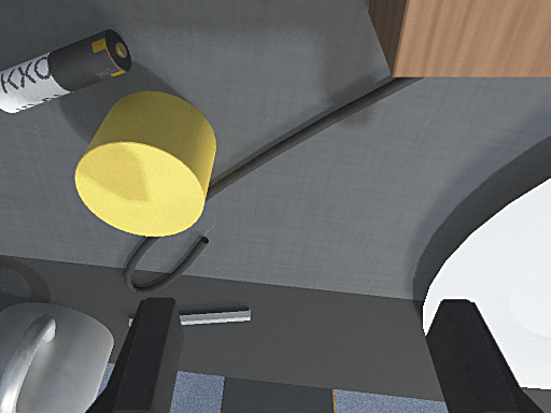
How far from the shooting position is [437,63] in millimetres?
100

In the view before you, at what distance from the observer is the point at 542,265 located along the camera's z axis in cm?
21.7

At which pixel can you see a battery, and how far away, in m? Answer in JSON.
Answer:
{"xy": [64, 71], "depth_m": 0.139}

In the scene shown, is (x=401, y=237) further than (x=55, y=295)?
No

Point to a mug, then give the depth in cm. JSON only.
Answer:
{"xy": [56, 360], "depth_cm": 24.6}

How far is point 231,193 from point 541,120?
0.431 ft

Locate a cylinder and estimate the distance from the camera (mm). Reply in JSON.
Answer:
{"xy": [149, 165], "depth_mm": 140}

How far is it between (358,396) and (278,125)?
258.6cm

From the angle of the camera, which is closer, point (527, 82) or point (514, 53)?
point (514, 53)

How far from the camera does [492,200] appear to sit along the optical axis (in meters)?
0.192

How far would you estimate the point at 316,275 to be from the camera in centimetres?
23.6

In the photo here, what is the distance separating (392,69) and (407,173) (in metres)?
0.087

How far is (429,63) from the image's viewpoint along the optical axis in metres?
0.100

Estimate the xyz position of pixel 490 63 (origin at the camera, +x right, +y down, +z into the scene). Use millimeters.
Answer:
(51, -34, 99)

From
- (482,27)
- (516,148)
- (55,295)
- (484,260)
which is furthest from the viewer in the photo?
(55,295)

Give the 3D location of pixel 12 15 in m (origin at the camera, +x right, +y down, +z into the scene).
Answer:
(-0.089, -0.065, 0.140)

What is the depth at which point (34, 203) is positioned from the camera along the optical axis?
7.96 inches

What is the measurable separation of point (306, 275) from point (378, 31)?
0.148 m

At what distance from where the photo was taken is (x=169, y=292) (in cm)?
25.2

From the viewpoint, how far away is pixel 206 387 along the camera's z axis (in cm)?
241.0
